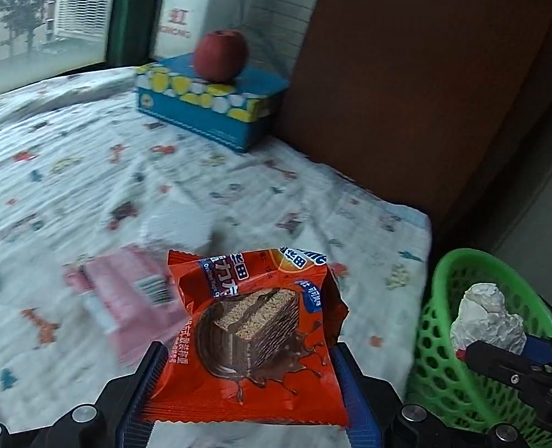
Prompt: If you measured straight from the spot at column 93, row 45 to the spot at column 290, row 258 with a ruler, what would you get?
Response: 772 millimetres

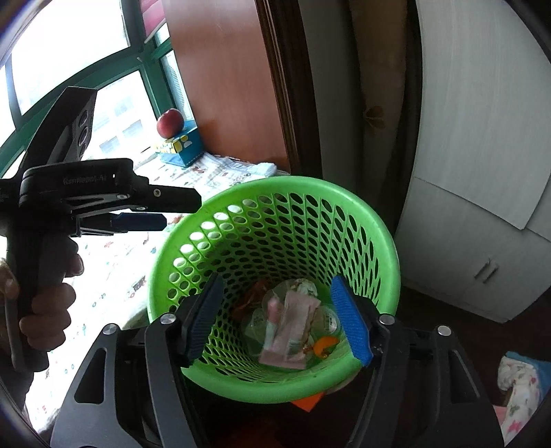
Prompt: If you measured straight from the spot at column 185, row 72 to the spot at column 243, row 224 with a ruler, what would you get?
Response: 405 millimetres

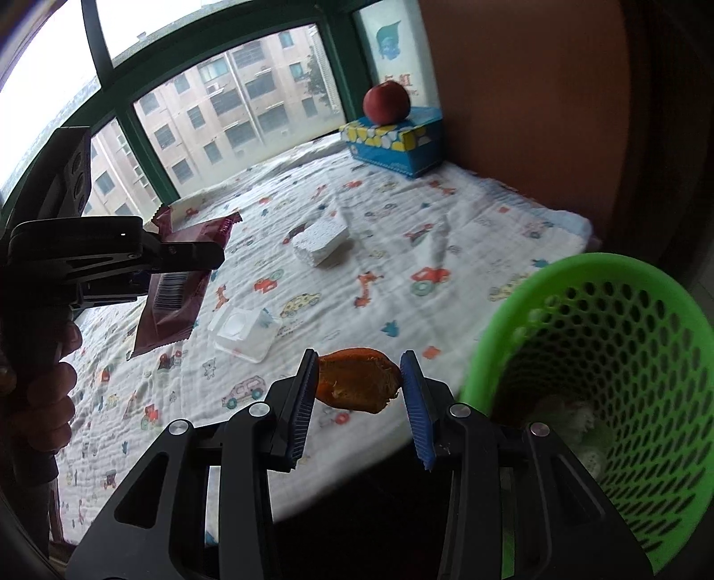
Prompt: If you measured straight from the spot at column 485, row 167 to the spot at column 456, row 410 with a ruler, what would you get?
Response: 402 millimetres

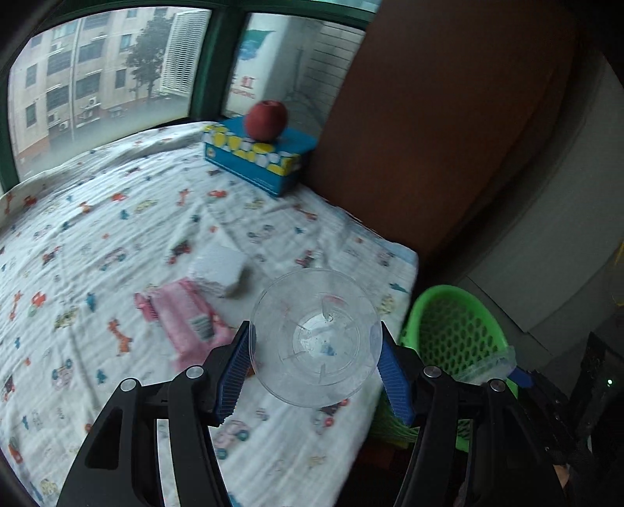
Prompt: If you measured straight from the spot at column 261, row 423 to the spot at column 248, row 134 with a ruler, what would you get?
Response: 465 millimetres

